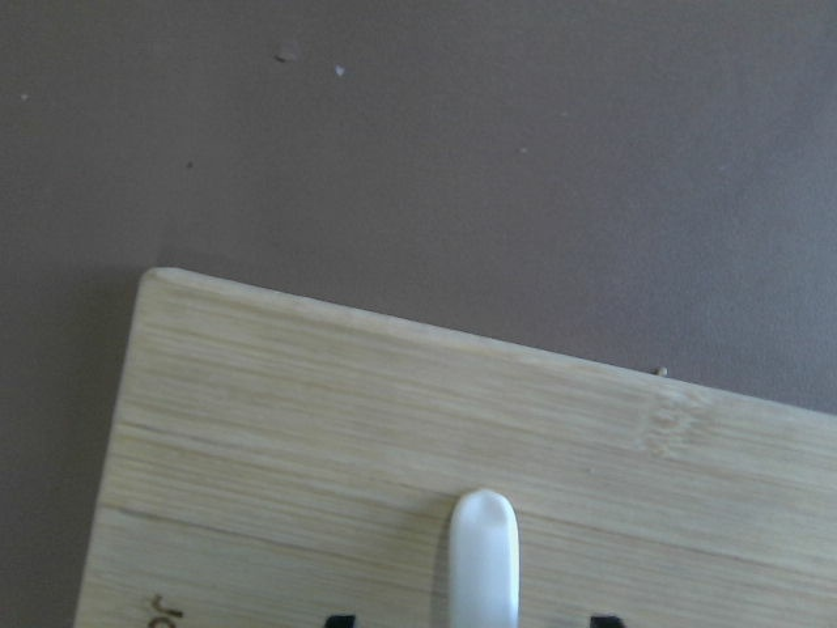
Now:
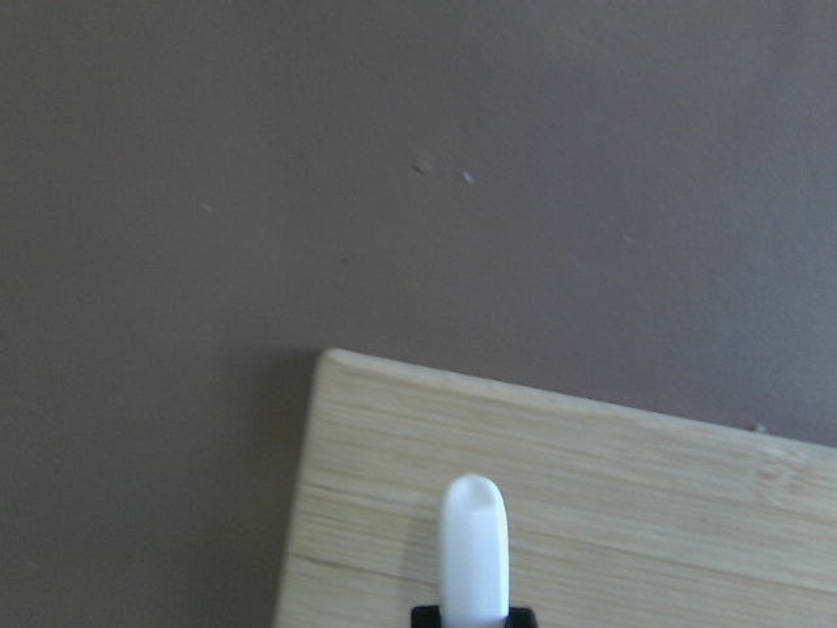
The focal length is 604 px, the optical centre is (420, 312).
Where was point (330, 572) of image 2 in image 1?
[148, 526]
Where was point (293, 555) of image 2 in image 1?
[104, 505]
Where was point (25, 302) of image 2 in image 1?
out of view
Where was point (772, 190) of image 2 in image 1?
[688, 94]
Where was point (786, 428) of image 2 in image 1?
[692, 372]
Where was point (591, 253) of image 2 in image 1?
[477, 160]
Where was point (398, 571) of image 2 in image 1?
[228, 525]
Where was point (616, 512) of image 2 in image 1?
[487, 461]
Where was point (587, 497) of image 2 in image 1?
[454, 443]
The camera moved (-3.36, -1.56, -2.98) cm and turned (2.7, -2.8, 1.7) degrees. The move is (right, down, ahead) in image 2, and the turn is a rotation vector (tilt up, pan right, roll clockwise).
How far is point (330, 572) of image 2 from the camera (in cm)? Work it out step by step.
Match in image 1: (148, 526)
Lens distortion: small
With the camera's turn undone = (148, 526) rotated by (-2.7, 2.8, -1.7) degrees = (185, 561)
Disparity in x = 185 - 330 = -145 px
Pixels from centre = 185 - 420 = -235 px
Depth = (focal length × move right - pixels from centre × move ahead) / disparity = (604 × (-3.36) - (-235) × (-2.98)) / (-145) = (-2029.44 - 700.3) / (-145) = -2729.74 / (-145) = 18.8 cm
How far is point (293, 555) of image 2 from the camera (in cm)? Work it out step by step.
Match in image 1: (104, 505)
Lens distortion: small
With the camera's turn undone = (104, 505) rotated by (-2.7, 2.8, -1.7) degrees = (142, 541)
Disparity in x = 142 - 293 = -151 px
Pixels from centre = 142 - 420 = -278 px
Depth = (focal length × move right - pixels from centre × move ahead) / disparity = (604 × (-3.36) - (-278) × (-2.98)) / (-151) = (-2029.44 - 828.44) / (-151) = -2857.88 / (-151) = 18.9 cm
